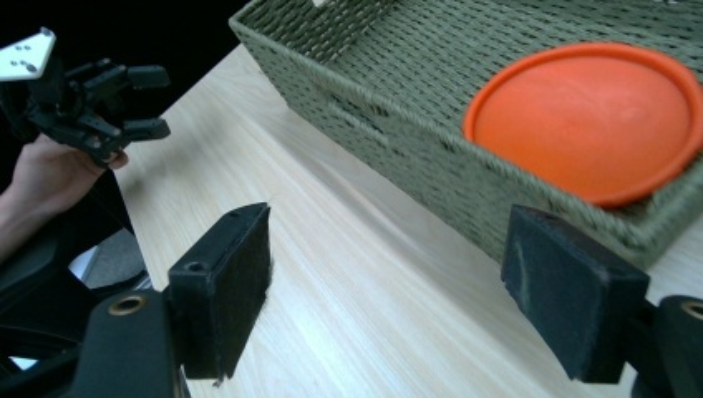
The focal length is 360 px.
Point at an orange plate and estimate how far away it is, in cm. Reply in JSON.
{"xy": [587, 113], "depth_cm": 26.1}
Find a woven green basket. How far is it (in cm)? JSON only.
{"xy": [377, 65], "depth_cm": 41.3}
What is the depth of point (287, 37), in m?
0.396
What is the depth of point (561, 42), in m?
0.323
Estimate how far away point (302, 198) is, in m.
0.362
